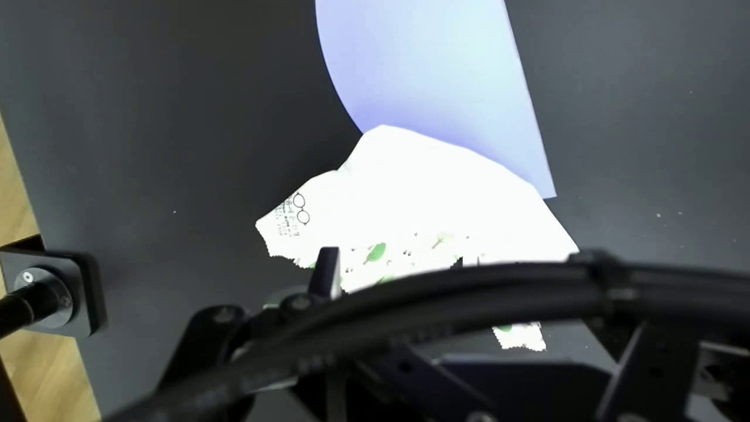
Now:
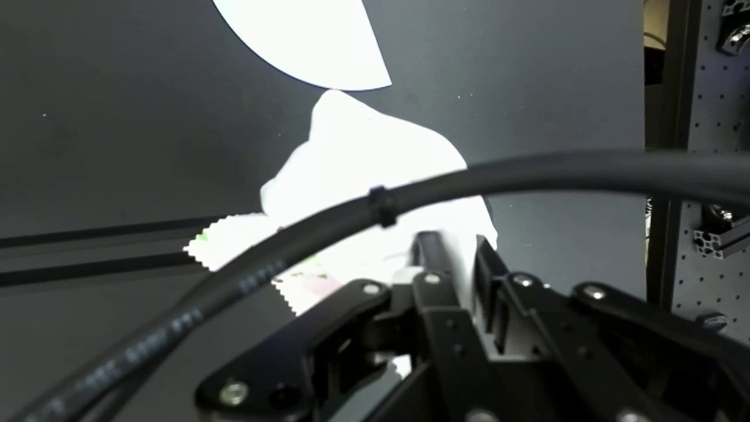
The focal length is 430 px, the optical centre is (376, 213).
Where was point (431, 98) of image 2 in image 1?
[613, 215]
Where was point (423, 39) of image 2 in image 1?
[614, 137]
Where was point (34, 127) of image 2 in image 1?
[166, 222]
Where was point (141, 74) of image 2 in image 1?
[261, 175]
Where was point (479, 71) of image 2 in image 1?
[700, 183]
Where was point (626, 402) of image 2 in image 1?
on the gripper
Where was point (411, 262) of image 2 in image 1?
moved
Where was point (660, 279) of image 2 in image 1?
out of view
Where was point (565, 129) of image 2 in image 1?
out of view
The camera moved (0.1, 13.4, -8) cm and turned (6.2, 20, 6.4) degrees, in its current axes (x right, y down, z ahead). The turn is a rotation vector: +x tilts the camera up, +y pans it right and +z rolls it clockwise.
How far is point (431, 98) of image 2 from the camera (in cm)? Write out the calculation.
Match in image 1: (613, 215)
Lens distortion: small
Without the rotation = (613, 215) rotated by (-6.2, -20, -6.4) degrees = (445, 243)
Disparity in y = 243 - 98 = 145 px
Pixels from centre = 243 - 213 = 30 px
Depth = (focal length × move down - pixels from centre × move ahead) / disparity = (430 × 13.4 - 30 × (-8)) / 145 = (5762 - (-240)) / 145 = 6002 / 145 = 41.4 cm
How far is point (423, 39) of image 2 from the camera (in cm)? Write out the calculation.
Match in image 1: (614, 137)
Lens distortion: small
Without the rotation = (614, 137) rotated by (-6.2, -20, -6.4) degrees = (436, 175)
Disparity in y = 175 - 39 = 136 px
Pixels from centre = 175 - 213 = -38 px
Depth = (focal length × move down - pixels from centre × move ahead) / disparity = (430 × 13.4 - (-38) × (-8)) / 136 = (5762 - 304) / 136 = 5458 / 136 = 40.1 cm
